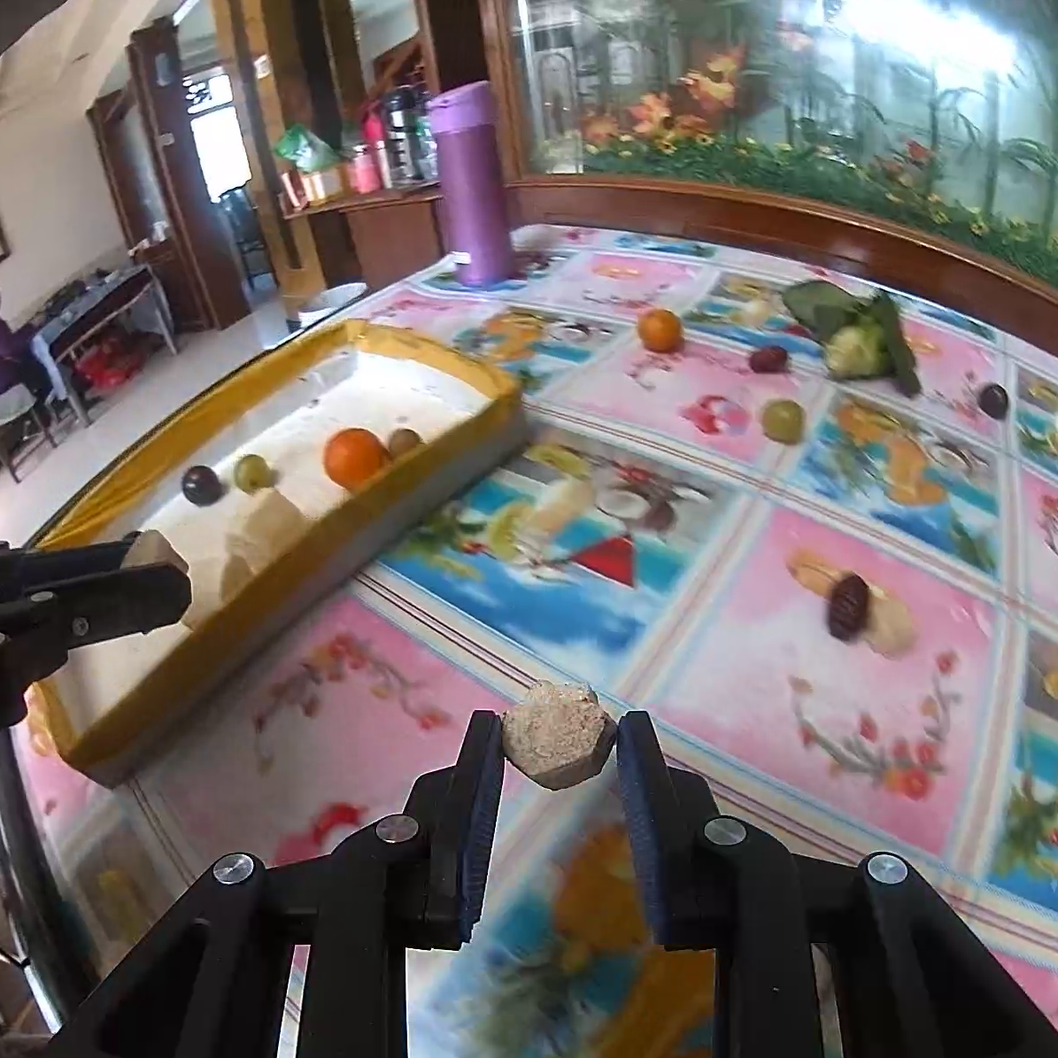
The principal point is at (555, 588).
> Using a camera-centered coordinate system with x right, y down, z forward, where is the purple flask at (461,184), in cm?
(-8.8, -38.7, 41.6)
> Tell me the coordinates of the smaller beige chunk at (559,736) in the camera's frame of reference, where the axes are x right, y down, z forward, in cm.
(0.1, 3.2, 11.3)
